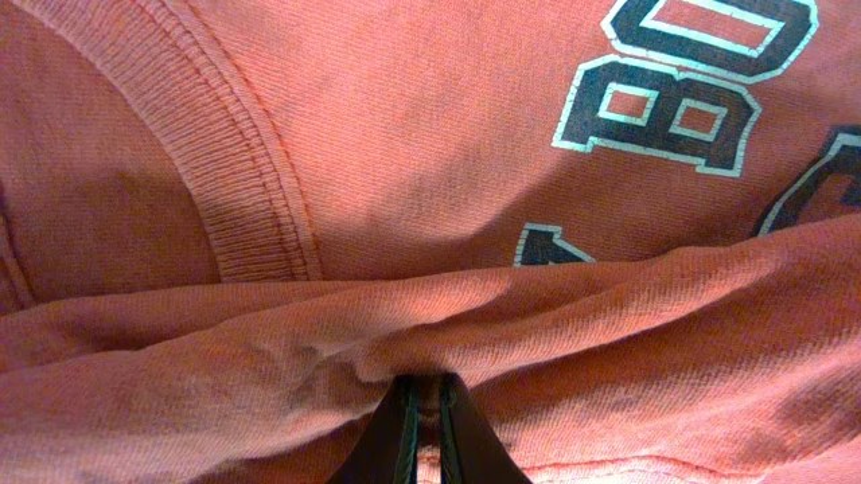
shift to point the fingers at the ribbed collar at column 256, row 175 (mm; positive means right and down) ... (-33, -46)
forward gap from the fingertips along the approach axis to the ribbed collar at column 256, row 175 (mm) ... 12
